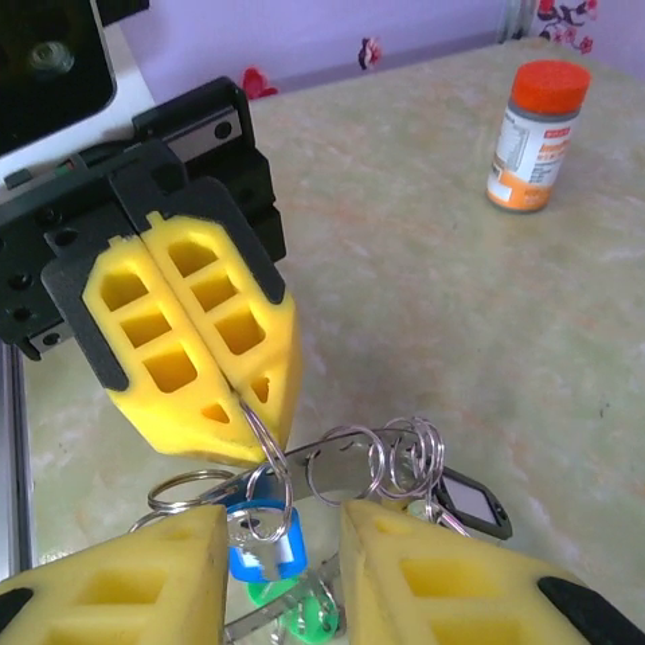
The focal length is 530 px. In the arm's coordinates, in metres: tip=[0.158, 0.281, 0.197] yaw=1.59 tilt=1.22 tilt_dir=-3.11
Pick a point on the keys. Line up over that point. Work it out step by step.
Keys: at (264, 536)
Going straight down, the gripper lands: below the image
Error right in the image ≈ -0.006 m
Error up in the image ≈ 0.011 m
Image right, in the arm's axes = (cos(yaw), sin(yaw)) = (cos(1.59), sin(1.59)) = (-0.019, 1.000)
Image up, in the arm's axes = (-sin(yaw), cos(yaw)) = (-1.000, -0.019)
Move = error right × image right + error up × image up = -0.006 × (-0.019, 1.000) + 0.011 × (-1.000, -0.019) = (-0.011, -0.006) m
New position = tip + move = (0.158, 0.281) + (-0.011, -0.006) = (0.147, 0.275) m
Distance to move = √((-0.011)² + (-0.006)²) = 0.013 m
Already lined up (within 0.02 m)? 0.013 < 0.02, so yes
